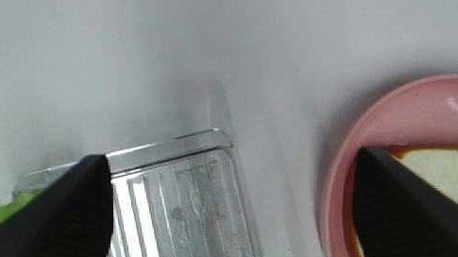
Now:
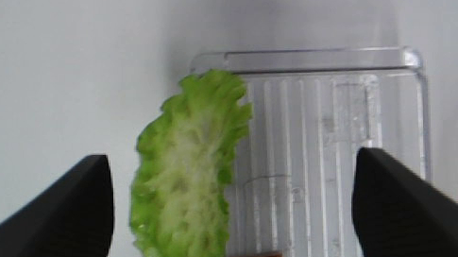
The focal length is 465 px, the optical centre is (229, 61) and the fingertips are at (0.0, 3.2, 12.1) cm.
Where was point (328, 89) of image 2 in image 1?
[170, 179]
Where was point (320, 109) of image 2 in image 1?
[167, 200]
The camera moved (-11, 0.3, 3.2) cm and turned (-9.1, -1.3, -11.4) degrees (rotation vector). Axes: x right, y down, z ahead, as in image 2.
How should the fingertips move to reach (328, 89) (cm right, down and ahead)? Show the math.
In image 1: (170, 179)
Lens distortion: small
Corrected for the turn = (170, 179) rotated by (9.1, 1.3, 11.4) degrees = (168, 91)
Parallax in x = 168 - 328 = -160 px
Pixels from centre = 168 - 229 = -61 px
Depth = (focal length * move right - pixels from centre * move ahead) / parallax = (465 * (-11) - (-61) * 3.2) / (-160) = (-5115 - (-195.2)) / (-160) = -4919.8 / (-160) = 30.7 cm
Right of the camera = (x - centre x) * depth / focal length = (328 - 229) * 30.7 / 465 = 6.5 cm
Down from the camera = (y - centre y) * depth / focal length = (89 - 61) * 30.7 / 465 = 1.8 cm
Offset = (right, down, depth) - fingertips = (6.5, 1.8, 30.7) - (0.0, 3.2, 12.1) = (6.5, -1.4, 18.6) cm
Would the fingertips close on that exact spot? no
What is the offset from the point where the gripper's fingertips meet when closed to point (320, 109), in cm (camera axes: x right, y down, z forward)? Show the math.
In image 1: (167, 200)
Lens distortion: small
Corrected for the turn = (167, 200) rotated by (9.1, 1.3, 11.4) degrees = (161, 109)
Parallax in x = 161 - 320 = -159 px
Pixels from centre = 161 - 229 = -68 px
Depth = (focal length * move right - pixels from centre * move ahead) / parallax = (465 * (-11) - (-68) * 3.2) / (-159) = (-5115 - (-217.6)) / (-159) = -4897.4 / (-159) = 30.8 cm
Right of the camera = (x - centre x) * depth / focal length = (320 - 229) * 30.8 / 465 = 6.0 cm
Down from the camera = (y - centre y) * depth / focal length = (109 - 61) * 30.8 / 465 = 3.2 cm
Offset = (right, down, depth) - fingertips = (6.0, 3.2, 30.8) - (0.0, 3.2, 12.1) = (6.0, 0.0, 18.7) cm
Would the fingertips close on that exact spot? no
